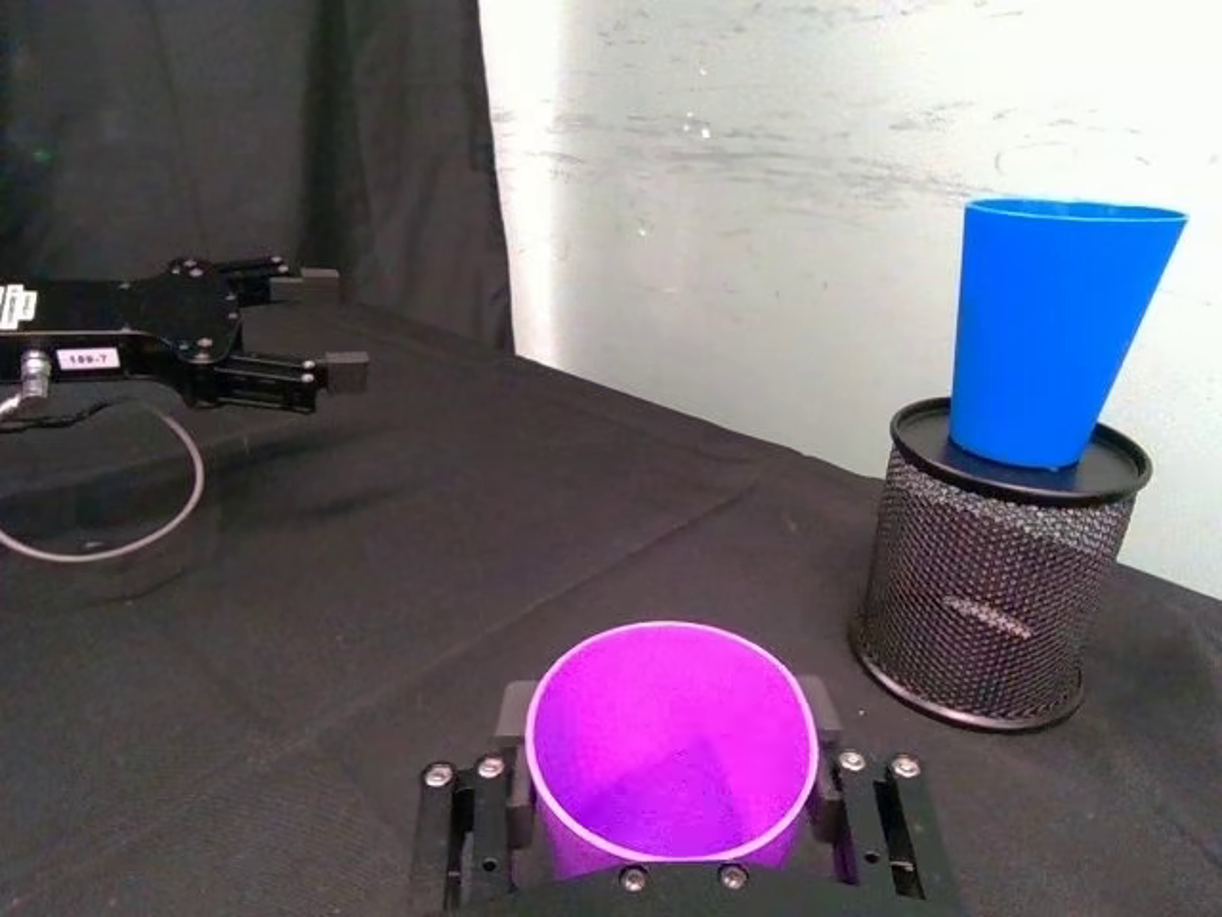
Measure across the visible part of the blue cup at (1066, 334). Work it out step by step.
Physical span ~ 9.1 cm
Edge pixels: (1057, 467), (1076, 204)
Span in the image = sqrt((1076 - 1057)**2 + (467 - 204)**2) = 264 px
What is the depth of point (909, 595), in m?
0.28
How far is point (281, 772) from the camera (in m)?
0.25
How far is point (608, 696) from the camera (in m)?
0.16
